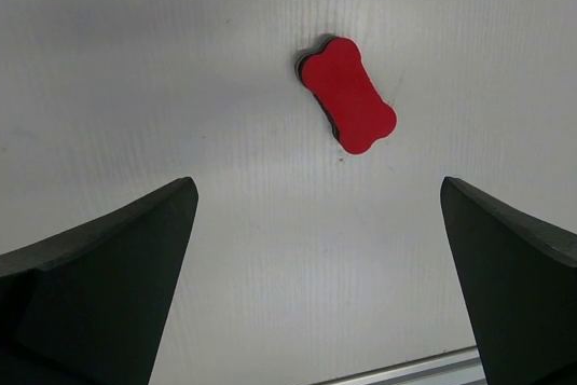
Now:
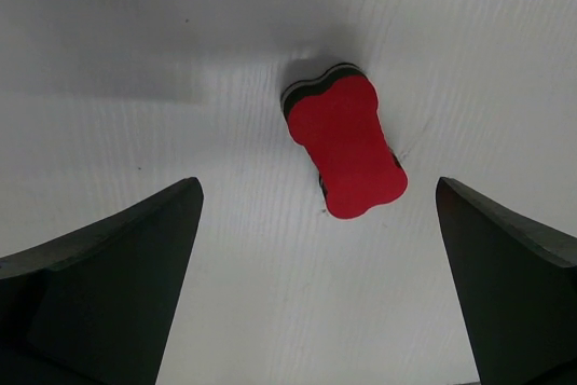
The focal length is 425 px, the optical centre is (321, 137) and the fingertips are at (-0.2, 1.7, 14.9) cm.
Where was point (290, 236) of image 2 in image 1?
[319, 186]
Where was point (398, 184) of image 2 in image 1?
[390, 120]
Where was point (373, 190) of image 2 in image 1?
[373, 127]
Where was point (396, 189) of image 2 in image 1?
[389, 124]
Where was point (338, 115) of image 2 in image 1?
[335, 68]
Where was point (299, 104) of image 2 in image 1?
[306, 62]
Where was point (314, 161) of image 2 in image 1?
[324, 108]
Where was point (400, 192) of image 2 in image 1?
[393, 126]
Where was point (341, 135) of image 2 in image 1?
[340, 83]
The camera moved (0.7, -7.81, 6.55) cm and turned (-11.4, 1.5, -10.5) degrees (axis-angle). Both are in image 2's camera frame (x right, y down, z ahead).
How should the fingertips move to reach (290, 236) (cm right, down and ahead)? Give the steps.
Match in image 1: (319, 186)
Lens distortion: small
With the camera's turn undone = (319, 186) rotated by (11.4, -1.5, 10.5) degrees = (307, 99)
Disparity in y = 99 - 236 = -137 px
Pixels from centre = 99 - 137 = -38 px
Depth = (focal length × move down - pixels from centre × move ahead) / disparity = (425 × (-7.81) - (-38) × 6.55) / (-137) = (-3319.25 - (-248.9)) / (-137) = -3070.35 / (-137) = 22.4 cm
Right of the camera = (x - centre x) × depth / focal length = (290 - 321) × 22.4 / 425 = -1.6 cm
Down from the camera = (y - centre y) × depth / focal length = (236 - 137) × 22.4 / 425 = 5.2 cm
Offset = (right, down, depth) - fingertips = (-1.6, 5.2, 22.4) - (-0.2, 1.7, 14.9) = (-1.4, 3.5, 7.5) cm
Between the fingers? no
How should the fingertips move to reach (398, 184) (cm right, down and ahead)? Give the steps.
Match in image 1: (390, 120)
Lens distortion: small
With the camera's turn undone = (390, 120) rotated by (11.4, -1.5, 10.5) degrees = (390, 47)
Disparity in y = 47 - 184 = -137 px
Pixels from centre = 47 - 137 = -90 px
Depth = (focal length × move down - pixels from centre × move ahead) / disparity = (425 × (-7.81) - (-90) × 6.55) / (-137) = (-3319.25 - (-589.5)) / (-137) = -2729.75 / (-137) = 19.9 cm
Right of the camera = (x - centre x) × depth / focal length = (398 - 321) × 19.9 / 425 = 3.6 cm
Down from the camera = (y - centre y) × depth / focal length = (184 - 137) × 19.9 / 425 = 2.2 cm
Offset = (right, down, depth) - fingertips = (3.6, 2.2, 19.9) - (-0.2, 1.7, 14.9) = (3.8, 0.5, 5.0) cm
Between the fingers? no
